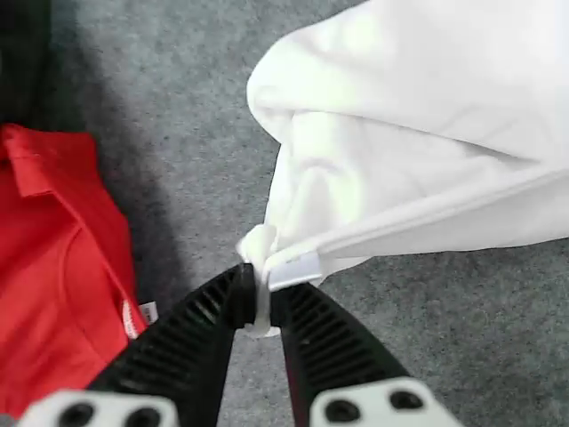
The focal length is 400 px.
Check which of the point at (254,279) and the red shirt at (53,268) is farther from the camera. red shirt at (53,268)
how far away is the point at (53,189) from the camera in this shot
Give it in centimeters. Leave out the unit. 18.7
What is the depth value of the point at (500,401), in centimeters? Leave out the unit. 23.7
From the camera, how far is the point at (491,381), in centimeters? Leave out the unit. 23.7
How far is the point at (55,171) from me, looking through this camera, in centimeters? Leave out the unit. 19.6
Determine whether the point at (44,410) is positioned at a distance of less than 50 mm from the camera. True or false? false
